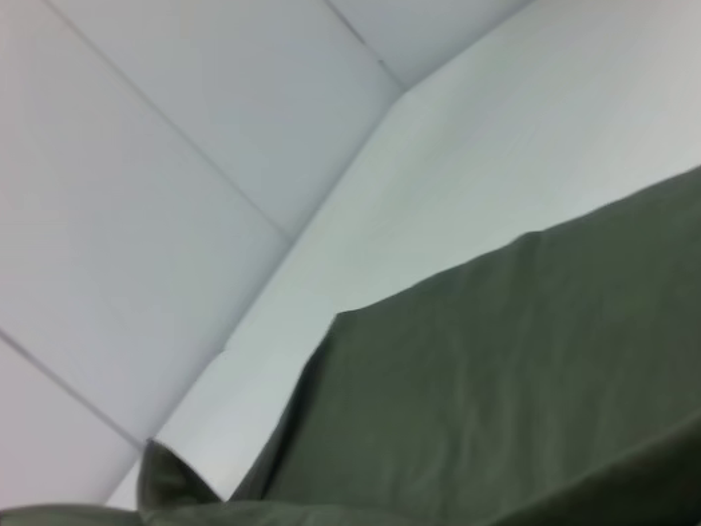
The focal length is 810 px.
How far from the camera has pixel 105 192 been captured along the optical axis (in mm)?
1072

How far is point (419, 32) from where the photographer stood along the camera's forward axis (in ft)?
4.373

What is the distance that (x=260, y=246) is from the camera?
1204mm

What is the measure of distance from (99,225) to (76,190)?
0.052m

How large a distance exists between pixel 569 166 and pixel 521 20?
577 millimetres

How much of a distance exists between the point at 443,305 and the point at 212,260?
0.591 meters

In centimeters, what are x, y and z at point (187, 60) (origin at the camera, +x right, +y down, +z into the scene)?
(-23.9, -29.7, 119.9)

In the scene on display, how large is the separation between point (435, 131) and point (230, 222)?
1.082 feet

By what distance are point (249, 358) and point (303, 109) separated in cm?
51.6

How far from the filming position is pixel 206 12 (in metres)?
1.239

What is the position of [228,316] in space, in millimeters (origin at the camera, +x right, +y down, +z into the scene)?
(-173, 76, 1141)

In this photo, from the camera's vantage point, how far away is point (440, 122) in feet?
3.519

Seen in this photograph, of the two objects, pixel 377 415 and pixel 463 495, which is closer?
pixel 463 495

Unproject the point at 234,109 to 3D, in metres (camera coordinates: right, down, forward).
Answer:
(-0.175, -0.233, 1.231)

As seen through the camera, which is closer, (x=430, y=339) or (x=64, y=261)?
(x=430, y=339)

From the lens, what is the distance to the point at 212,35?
123.5cm

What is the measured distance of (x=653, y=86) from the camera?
2.107ft

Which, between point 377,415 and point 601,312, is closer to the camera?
point 601,312

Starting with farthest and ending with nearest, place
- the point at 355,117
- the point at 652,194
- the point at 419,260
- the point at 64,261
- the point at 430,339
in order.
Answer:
1. the point at 355,117
2. the point at 64,261
3. the point at 419,260
4. the point at 430,339
5. the point at 652,194

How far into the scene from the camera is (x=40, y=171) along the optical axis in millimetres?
1024

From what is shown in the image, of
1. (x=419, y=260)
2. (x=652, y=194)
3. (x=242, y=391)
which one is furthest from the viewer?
(x=242, y=391)

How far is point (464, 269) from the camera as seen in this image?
0.635 metres

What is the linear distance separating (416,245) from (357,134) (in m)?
0.616
